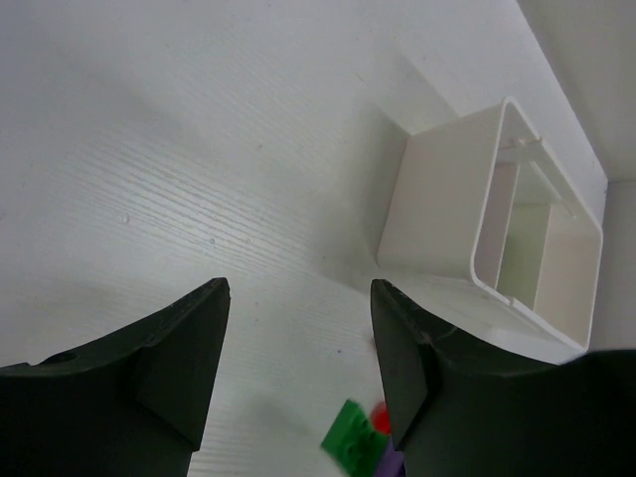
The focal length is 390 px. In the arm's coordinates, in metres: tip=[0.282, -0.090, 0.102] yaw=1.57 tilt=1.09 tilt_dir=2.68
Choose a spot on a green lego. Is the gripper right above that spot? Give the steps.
Green lego: at (356, 446)
Spot straight below the gripper: (199, 276)
Gap right in the picture ≈ 0.062 m
Gap up in the picture ≈ -0.094 m
Picture right, in the arm's axes = (cos(yaw), sin(yaw)) = (cos(1.57), sin(1.57)) = (0.001, 1.000)
Picture up, in the arm's axes = (-sin(yaw), cos(yaw)) = (-1.000, 0.001)
Move = gap right × picture right + gap up × picture up = 0.062 × (0.001, 1.000) + (-0.094) × (-1.000, 0.001) = (0.094, 0.062) m
Target = tip + move = (0.282, -0.090) + (0.094, 0.062) = (0.376, -0.028) m
Length of the move = √(0.094² + 0.062²) = 0.113 m
Lined up (within 0.02 m)? 0.113 ≥ 0.02, so no
